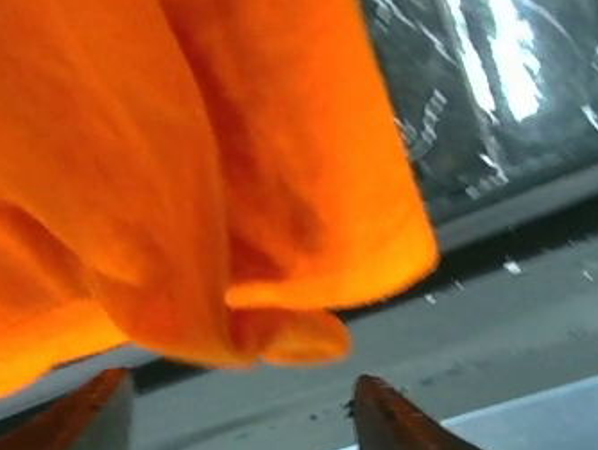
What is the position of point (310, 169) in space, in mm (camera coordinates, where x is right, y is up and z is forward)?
(2, 9, 120)

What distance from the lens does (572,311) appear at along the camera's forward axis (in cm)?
23.2

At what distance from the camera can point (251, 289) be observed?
14.1 centimetres

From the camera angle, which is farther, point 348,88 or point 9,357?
point 9,357

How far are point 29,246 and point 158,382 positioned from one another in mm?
108

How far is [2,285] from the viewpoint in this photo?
14.1cm

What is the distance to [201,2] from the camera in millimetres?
95

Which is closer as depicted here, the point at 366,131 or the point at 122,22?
the point at 122,22

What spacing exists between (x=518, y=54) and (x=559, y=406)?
23.6cm

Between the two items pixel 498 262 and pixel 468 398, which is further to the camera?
pixel 468 398

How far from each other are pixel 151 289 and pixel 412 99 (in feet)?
0.202

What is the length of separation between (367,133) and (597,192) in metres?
0.089

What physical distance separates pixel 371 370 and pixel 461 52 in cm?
14.2

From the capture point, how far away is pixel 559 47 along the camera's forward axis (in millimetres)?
134

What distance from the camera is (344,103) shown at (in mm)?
112

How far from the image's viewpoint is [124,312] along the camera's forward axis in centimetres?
12.5

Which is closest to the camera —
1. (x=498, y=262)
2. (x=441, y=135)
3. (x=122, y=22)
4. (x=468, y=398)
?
(x=122, y=22)

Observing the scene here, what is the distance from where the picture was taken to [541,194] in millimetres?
177

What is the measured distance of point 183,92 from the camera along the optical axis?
0.102m

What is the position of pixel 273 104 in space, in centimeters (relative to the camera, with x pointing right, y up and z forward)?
(-0.4, 1.8, 10.9)

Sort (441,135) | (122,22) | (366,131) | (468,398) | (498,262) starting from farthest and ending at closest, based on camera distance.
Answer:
(468,398) > (498,262) > (441,135) > (366,131) > (122,22)

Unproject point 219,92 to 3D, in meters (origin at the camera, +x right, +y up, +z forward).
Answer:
(-0.012, 0.020, 0.106)

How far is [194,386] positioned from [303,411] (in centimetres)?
5.4
